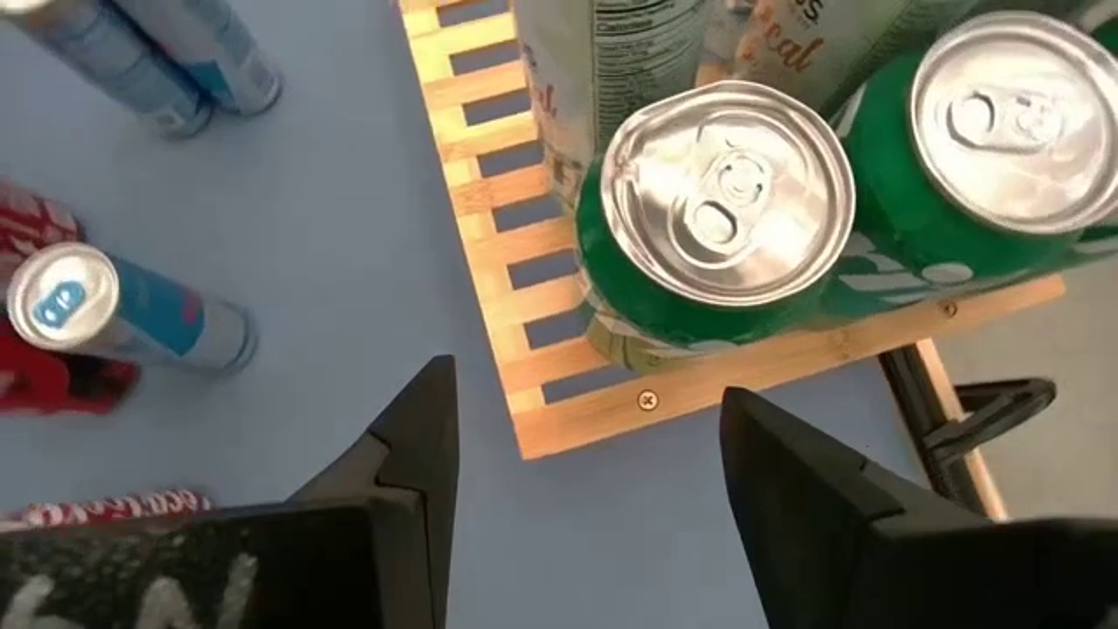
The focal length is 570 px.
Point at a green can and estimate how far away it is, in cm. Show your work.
Position in the image: (717, 212)
Edges: (578, 250), (851, 182)
Size in pixels = sqrt((851 - 578)**2 + (250 - 182)**2) = 281 px
True size ~ 6.2 cm
Distance from the camera = focal length * true size / size in pixels = 570 * 6.2 / 281 = 12.6 cm
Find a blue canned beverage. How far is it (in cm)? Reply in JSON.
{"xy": [95, 306], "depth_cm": 27.1}
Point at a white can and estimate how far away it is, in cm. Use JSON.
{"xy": [612, 51], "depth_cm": 14.1}
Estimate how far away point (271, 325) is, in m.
0.402
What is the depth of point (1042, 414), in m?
1.192
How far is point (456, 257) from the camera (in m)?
0.418
